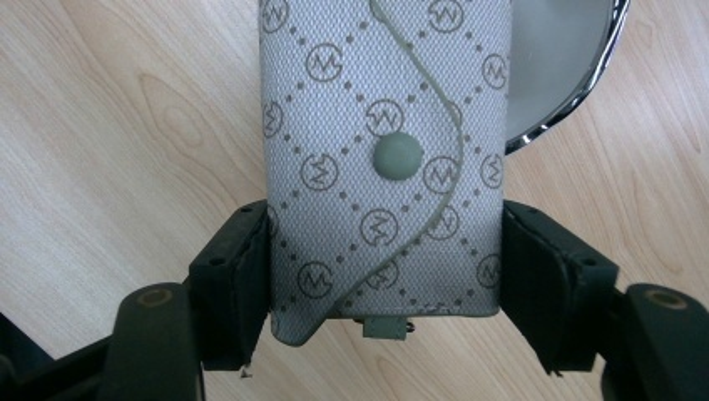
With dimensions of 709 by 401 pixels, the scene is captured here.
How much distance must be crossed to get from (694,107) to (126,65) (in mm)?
377

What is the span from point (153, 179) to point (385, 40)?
165mm

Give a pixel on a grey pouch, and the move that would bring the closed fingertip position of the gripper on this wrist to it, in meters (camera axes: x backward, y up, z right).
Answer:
[385, 157], offset (0.034, 0.016, -0.002)

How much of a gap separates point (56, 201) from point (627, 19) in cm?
36.6

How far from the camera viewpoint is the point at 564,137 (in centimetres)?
24.6

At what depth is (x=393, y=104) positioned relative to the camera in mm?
79

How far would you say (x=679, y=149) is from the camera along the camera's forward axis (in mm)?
269

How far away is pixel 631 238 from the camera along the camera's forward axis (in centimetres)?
27.0

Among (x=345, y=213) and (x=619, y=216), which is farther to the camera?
(x=619, y=216)

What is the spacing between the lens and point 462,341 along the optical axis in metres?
0.248

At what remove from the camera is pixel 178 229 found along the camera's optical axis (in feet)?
0.656

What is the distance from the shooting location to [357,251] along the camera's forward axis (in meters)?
0.082

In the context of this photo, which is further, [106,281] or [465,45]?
[106,281]

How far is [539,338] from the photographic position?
0.075 m

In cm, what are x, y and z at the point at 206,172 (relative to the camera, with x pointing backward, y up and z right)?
(-19.9, 1.5, -8.1)

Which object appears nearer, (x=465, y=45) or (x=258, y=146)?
(x=465, y=45)

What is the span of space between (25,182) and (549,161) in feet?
0.999

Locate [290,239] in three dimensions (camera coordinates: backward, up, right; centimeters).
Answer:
(-8.4, -0.9, -1.5)
